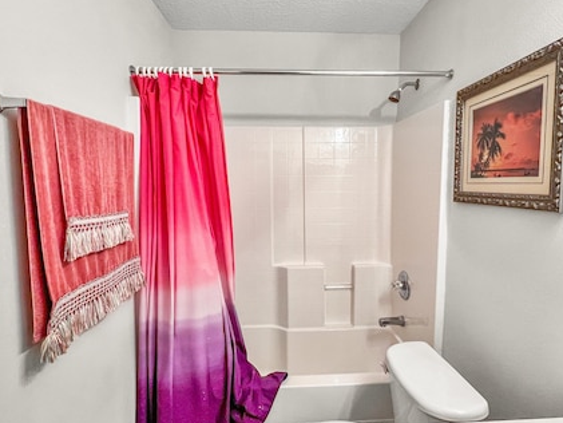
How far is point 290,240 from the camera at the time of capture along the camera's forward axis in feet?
7.91

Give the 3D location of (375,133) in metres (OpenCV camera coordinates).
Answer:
(0.66, -0.54, 2.36)

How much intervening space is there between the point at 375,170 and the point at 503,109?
3.85 ft

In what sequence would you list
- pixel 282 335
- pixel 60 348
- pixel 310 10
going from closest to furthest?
1. pixel 60 348
2. pixel 310 10
3. pixel 282 335

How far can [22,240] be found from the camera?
928mm

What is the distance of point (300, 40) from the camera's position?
227cm

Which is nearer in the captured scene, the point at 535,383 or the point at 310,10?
the point at 535,383

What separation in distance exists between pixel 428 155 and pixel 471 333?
0.89 meters

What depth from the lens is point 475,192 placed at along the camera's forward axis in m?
1.37

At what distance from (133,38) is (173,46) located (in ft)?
2.17

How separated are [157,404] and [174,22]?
2098mm

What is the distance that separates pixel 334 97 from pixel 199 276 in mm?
1494

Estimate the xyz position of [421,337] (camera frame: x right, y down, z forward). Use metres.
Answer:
(0.75, 0.67, 1.77)

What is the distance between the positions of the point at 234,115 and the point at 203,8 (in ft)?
2.06

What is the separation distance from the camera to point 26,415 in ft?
3.03

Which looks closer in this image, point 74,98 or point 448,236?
point 74,98

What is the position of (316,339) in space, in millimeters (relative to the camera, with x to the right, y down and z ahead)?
(249, 881, 2351)

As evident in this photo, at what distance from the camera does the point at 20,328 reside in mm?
921

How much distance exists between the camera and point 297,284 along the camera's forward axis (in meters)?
2.35

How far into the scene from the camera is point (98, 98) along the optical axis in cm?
132

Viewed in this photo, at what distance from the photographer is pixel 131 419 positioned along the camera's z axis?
62.2 inches

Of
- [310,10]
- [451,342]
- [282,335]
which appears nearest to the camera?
[451,342]

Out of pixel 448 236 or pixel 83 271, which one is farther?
pixel 448 236
